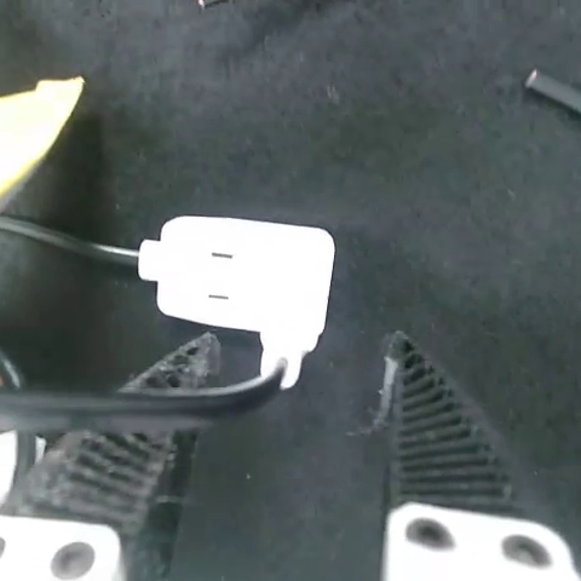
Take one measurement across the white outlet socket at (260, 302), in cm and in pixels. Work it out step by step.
Real size ≈ 5.0 cm
Edges: (157, 290), (326, 311)
Size in the image = √((326 - 157)² + (311 - 290)²) = 170 px
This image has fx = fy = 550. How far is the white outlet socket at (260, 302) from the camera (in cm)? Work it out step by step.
Distance = focal length × real size / size in the image = 550 × 5.0 / 170 = 16.2 cm
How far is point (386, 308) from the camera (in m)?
0.170
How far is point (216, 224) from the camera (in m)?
0.157
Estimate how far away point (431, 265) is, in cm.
16.5
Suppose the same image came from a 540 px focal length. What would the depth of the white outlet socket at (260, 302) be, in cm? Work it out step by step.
Distance = focal length × real size / size in the image = 540 × 5.0 / 170 = 15.9 cm
